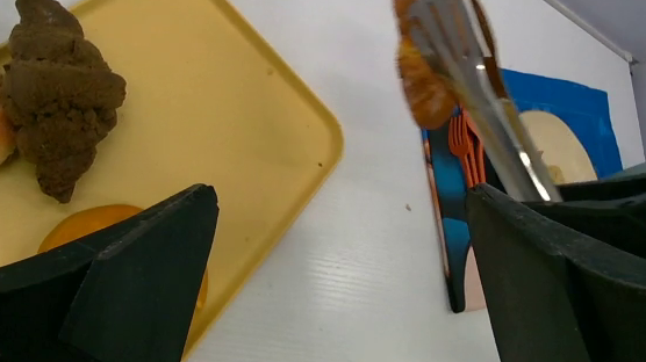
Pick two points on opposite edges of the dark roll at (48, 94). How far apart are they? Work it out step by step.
Real span ~ 6.0 cm
Edges: (12, 122), (101, 53)
Span in the image = sqrt((101 - 12)**2 + (122 - 53)**2) = 113 px
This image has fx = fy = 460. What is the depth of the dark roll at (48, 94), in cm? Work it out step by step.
Distance from the camera = focal length * real span / span in the image = 460 * 6.0 / 113 = 24.4 cm
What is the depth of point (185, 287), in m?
0.124
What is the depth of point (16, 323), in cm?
6.4
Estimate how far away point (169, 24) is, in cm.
35.5
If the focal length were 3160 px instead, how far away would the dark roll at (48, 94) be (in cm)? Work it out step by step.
Distance from the camera = focal length * real span / span in the image = 3160 * 6.0 / 113 = 167.8 cm
